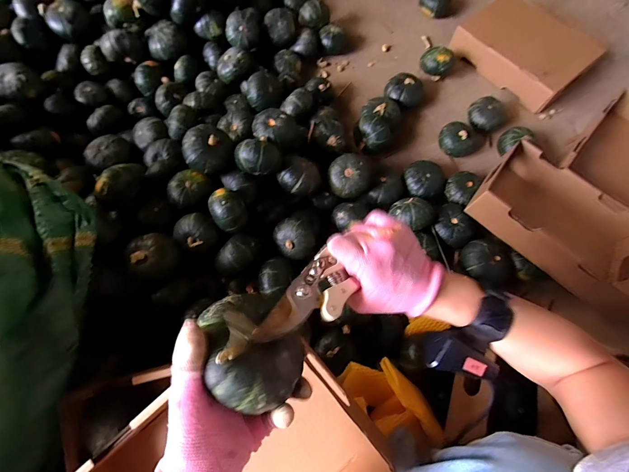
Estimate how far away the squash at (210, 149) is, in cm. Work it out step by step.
Opposite edges: (181, 149), (233, 149)
True span ≈ 9.7 cm
Apparent span = 233 - 181 = 52 px
Focal length ≈ 310 px
Depth = focal length * true span / apparent span = 310 * 9.7 / 52 = 57.8 cm
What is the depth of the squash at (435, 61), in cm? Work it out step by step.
Opposite edges: (419, 61), (454, 61)
True span ≈ 9.0 cm
Apparent span = 454 - 419 = 35 px
Depth = focal length * true span / apparent span = 310 * 9.0 / 35 = 79.7 cm
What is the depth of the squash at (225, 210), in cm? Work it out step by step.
Opposite edges: (228, 189), (228, 233)
True span ≈ 7.6 cm
Apparent span = 233 - 189 = 44 px
Depth = focal length * true span / apparent span = 310 * 7.6 / 44 = 53.5 cm
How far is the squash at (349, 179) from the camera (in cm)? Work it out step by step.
Opposite edges: (349, 153), (349, 199)
True span ≈ 9.5 cm
Apparent span = 199 - 153 = 46 px
Depth = focal length * true span / apparent span = 310 * 9.5 / 46 = 64.0 cm
